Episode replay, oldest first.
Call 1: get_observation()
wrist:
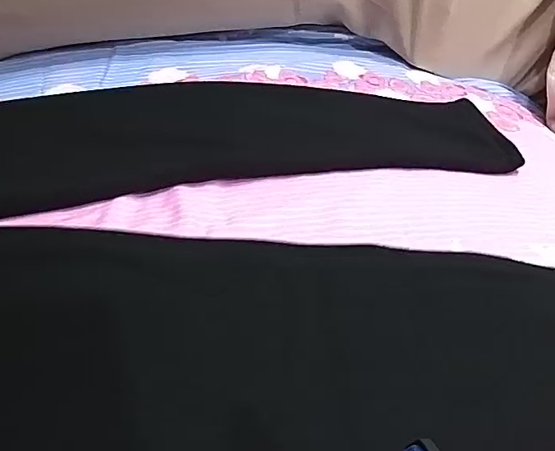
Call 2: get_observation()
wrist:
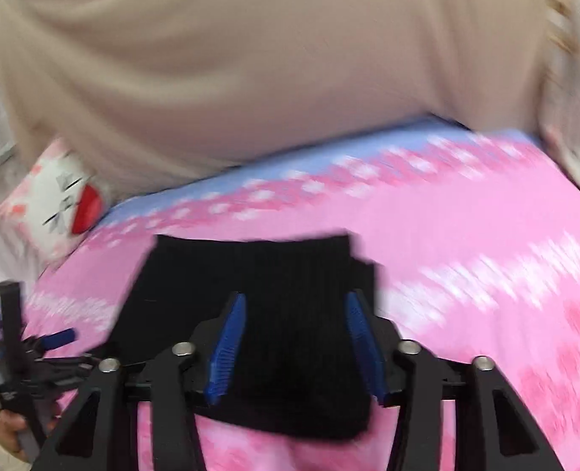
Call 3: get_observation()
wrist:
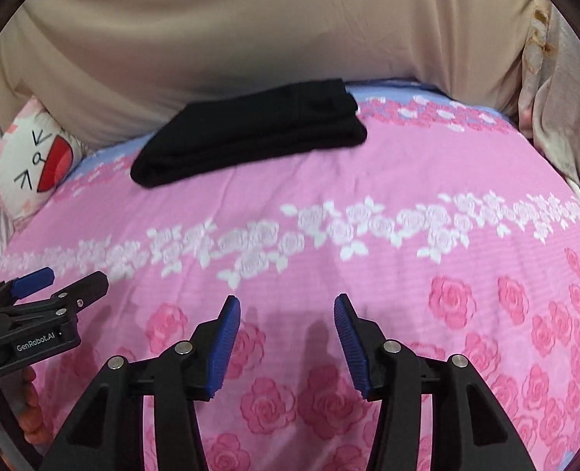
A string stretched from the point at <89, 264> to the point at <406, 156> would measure 39 cm.
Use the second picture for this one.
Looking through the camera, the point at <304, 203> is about 41 cm away.
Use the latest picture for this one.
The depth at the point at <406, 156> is 24 cm.
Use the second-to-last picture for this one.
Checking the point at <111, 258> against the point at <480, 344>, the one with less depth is the point at <480, 344>.
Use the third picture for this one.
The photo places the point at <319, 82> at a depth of 32 cm.
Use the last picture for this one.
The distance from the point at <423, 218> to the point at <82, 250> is 38 cm.
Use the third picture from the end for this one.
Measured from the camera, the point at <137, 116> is 38 cm away.
